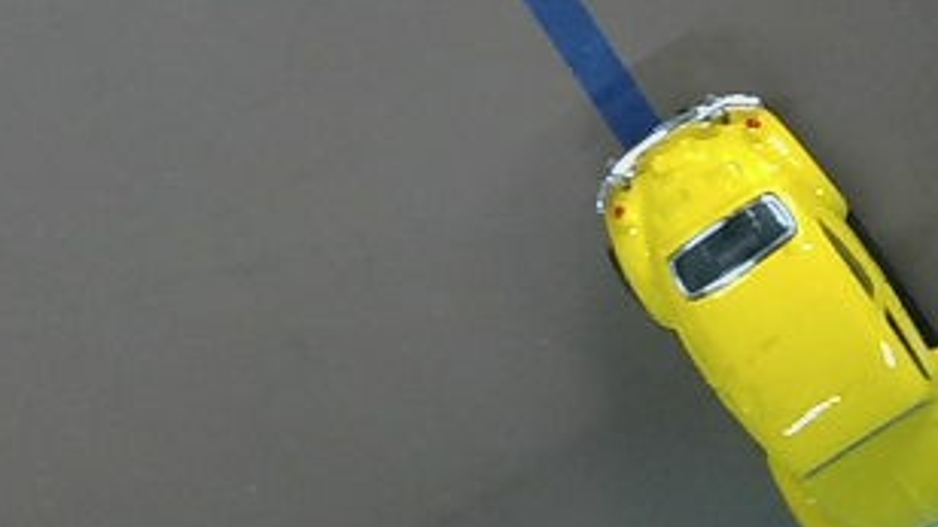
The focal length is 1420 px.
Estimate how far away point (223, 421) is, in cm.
32.5
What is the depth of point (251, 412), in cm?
32.5
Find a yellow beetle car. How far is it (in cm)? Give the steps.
Pixel: (741, 248)
Edge pixels: (713, 388), (881, 268)
Size in the image = sqrt((881 - 713)^2 + (388 - 268)^2) = 206 px
Real size: about 4.3 cm
Depth = focal length * real size / size in the image = 1420 * 4.3 / 206 = 29.6 cm
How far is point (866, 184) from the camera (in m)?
0.310
